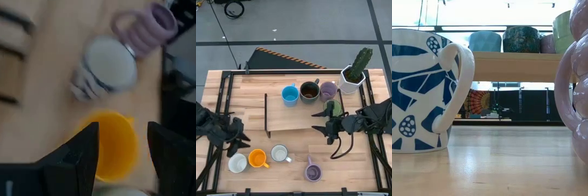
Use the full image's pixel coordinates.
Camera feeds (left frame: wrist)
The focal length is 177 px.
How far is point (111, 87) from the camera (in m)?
0.248
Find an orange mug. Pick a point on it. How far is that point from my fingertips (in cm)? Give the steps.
Where the fingertips would meet: pixel (125, 130), depth ≈ 11.0 cm
Orange mug: pixel (114, 144), depth ≈ 26.7 cm
Ahead = object depth − fingertip depth = 26.7 − 11.0 = 15.7 cm
Right of the fingertips ≈ -0.3 cm
Down from the fingertips ≈ 4.8 cm
Straight-line distance = √(ahead² + right² + down²) = √(15.7² + (-0.3)² + 4.8²) = 16.4 cm
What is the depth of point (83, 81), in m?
0.265
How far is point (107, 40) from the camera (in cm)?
27.3
